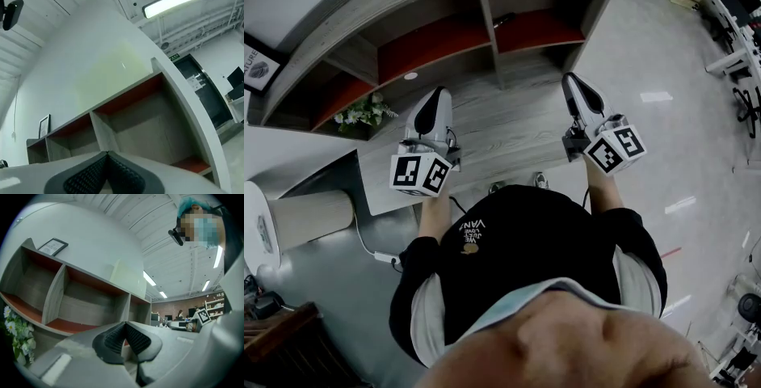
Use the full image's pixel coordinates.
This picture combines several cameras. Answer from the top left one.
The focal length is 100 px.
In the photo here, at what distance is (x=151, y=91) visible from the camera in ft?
1.181

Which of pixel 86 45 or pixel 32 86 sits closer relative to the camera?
pixel 86 45

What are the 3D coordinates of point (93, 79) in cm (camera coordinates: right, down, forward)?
(-16.0, -10.3, 53.4)

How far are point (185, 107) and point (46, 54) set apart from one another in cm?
144.8

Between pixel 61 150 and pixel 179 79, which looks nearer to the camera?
pixel 179 79

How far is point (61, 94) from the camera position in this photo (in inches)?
24.46

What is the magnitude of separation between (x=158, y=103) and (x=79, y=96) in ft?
1.386

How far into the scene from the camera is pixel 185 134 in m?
0.301

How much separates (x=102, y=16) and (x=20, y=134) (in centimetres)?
161.2

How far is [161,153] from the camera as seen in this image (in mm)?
312

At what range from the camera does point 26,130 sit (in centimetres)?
74.7

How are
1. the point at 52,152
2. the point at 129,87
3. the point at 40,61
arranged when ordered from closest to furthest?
the point at 129,87, the point at 52,152, the point at 40,61

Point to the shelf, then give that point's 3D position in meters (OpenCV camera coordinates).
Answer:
(145, 114), at (0.091, 0.066, 0.375)

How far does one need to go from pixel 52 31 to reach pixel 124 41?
4.812ft

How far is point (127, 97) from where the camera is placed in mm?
325

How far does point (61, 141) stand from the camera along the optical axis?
1.442 ft

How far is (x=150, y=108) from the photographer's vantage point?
37.4 cm

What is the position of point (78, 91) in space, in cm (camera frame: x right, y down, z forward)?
(-25.7, -3.6, 55.4)
